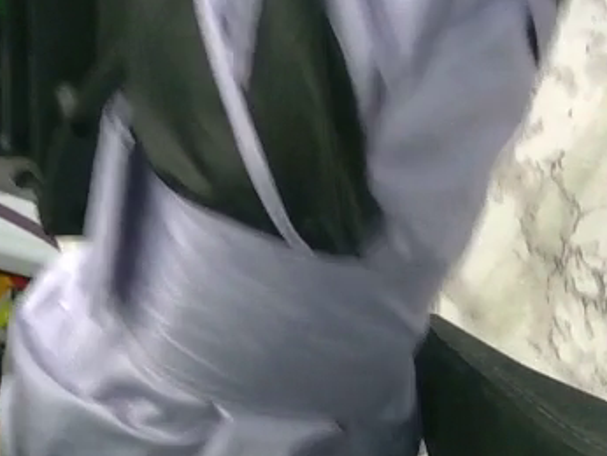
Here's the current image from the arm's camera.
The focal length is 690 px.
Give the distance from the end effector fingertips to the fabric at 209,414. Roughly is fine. About 5 centimeters straight-line.
